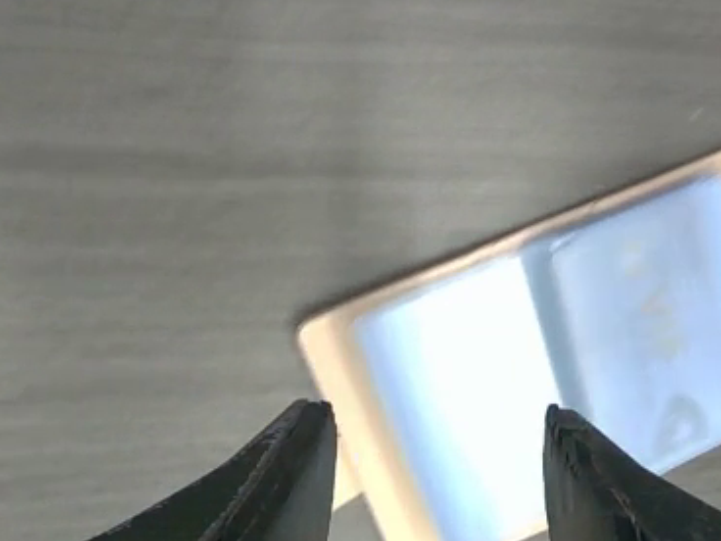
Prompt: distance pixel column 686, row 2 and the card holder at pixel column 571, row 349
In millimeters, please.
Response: Estimated: 115 millimeters.

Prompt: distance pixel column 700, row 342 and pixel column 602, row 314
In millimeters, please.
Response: Estimated: 40 millimeters.

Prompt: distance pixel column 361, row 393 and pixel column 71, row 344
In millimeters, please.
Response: Estimated: 84 millimeters.

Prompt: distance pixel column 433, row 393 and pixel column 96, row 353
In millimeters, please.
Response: Estimated: 99 millimeters.

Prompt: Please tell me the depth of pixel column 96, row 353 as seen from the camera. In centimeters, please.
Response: Looks like 22.8 centimeters.

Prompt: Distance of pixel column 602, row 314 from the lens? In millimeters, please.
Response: The camera is 242 millimeters from pixel column 602, row 314.

